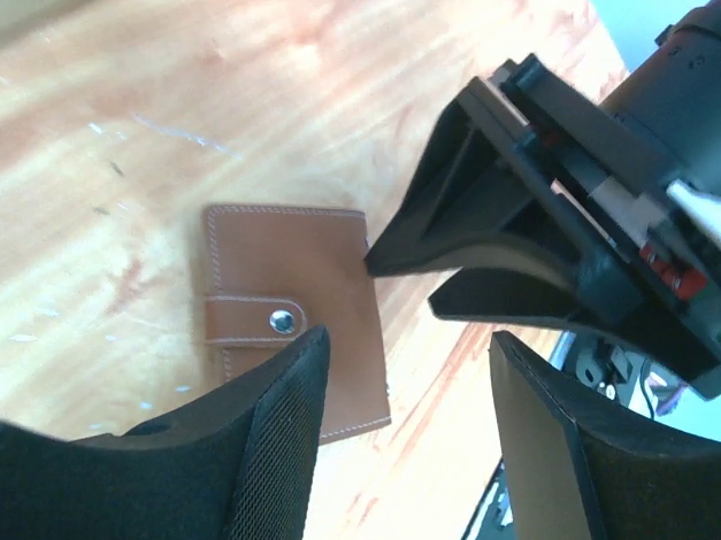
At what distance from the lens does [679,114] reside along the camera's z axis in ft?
0.40

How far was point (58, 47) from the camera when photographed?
202mm

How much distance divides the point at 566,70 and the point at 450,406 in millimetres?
322

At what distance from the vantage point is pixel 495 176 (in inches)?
6.35

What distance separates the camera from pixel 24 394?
0.572 feet

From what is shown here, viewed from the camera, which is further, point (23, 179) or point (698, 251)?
point (23, 179)

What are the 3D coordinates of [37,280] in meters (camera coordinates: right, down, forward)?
(-0.111, 0.004, 0.183)

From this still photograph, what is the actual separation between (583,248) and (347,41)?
8.94 inches

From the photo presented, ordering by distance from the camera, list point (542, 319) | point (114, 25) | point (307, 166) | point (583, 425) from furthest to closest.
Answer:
point (307, 166) → point (114, 25) → point (542, 319) → point (583, 425)

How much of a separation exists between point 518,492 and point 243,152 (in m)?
0.19

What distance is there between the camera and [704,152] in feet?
0.39

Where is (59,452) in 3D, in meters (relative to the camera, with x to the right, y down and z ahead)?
(-0.025, 0.015, 0.044)

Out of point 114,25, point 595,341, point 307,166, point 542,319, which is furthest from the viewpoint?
point 595,341

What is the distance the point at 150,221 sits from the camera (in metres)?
0.21

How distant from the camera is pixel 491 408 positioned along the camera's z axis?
0.29m

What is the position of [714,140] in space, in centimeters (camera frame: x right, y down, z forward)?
(9.0, -3.3, 11.7)

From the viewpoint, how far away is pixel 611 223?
12.4 centimetres

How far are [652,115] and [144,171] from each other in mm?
185

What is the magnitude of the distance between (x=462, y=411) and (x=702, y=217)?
0.664 ft

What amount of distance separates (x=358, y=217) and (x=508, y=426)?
0.478ft

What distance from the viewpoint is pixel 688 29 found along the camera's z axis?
0.425 ft

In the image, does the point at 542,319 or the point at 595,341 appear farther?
the point at 595,341

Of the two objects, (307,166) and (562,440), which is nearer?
(562,440)
